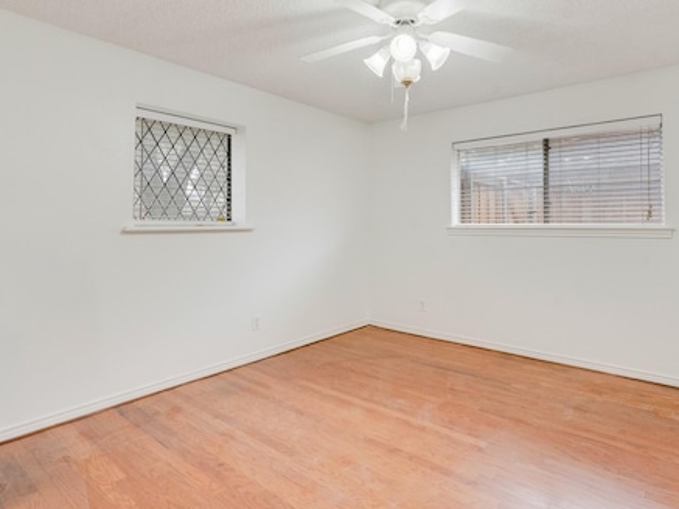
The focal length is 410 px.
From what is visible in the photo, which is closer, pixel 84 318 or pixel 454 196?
pixel 84 318

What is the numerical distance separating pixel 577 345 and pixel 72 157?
3.71 metres

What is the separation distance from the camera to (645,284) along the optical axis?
277cm

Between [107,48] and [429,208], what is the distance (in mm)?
2820

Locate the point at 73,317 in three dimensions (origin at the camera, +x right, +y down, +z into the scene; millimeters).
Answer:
(-1522, 355, 2587)

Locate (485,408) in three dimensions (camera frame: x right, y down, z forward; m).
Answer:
(0.91, 0.94, 2.50)

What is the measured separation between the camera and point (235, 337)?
3.42 meters

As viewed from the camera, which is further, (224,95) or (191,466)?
(224,95)

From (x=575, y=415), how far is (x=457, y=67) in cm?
239

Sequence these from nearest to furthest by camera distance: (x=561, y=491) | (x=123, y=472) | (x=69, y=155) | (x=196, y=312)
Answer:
1. (x=561, y=491)
2. (x=123, y=472)
3. (x=69, y=155)
4. (x=196, y=312)

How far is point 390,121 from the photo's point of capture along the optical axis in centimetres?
428

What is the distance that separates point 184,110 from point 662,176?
343 cm

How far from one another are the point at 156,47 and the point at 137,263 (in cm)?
138

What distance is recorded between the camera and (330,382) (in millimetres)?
3031

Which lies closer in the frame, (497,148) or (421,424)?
(421,424)

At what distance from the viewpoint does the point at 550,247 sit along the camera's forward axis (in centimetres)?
324

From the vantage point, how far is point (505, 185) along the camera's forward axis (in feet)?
11.8

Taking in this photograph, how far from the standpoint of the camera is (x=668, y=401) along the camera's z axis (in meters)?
2.47

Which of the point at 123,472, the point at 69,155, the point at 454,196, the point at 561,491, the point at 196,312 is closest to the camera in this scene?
the point at 561,491

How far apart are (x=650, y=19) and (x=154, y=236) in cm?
324

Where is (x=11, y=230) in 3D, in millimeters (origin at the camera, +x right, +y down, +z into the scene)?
(-1692, -135, 2335)

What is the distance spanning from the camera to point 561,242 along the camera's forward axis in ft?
10.4

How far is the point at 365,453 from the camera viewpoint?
209 cm
